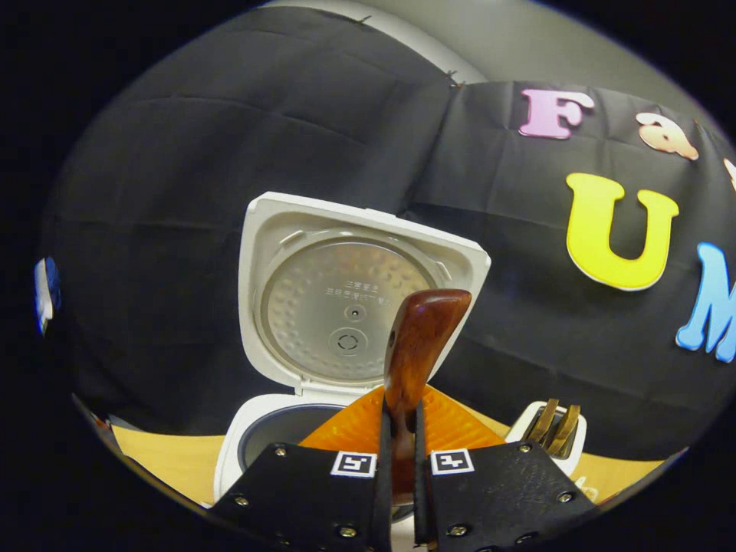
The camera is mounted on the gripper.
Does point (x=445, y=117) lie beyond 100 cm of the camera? no
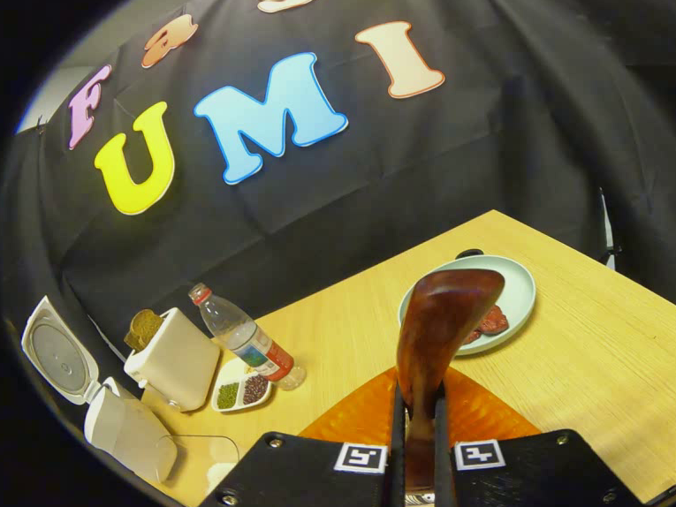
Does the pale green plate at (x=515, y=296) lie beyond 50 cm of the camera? no
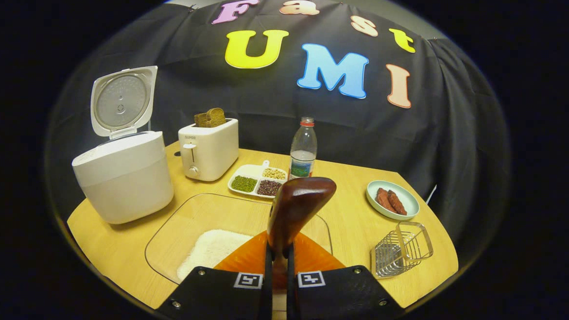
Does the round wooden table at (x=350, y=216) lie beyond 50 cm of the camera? no
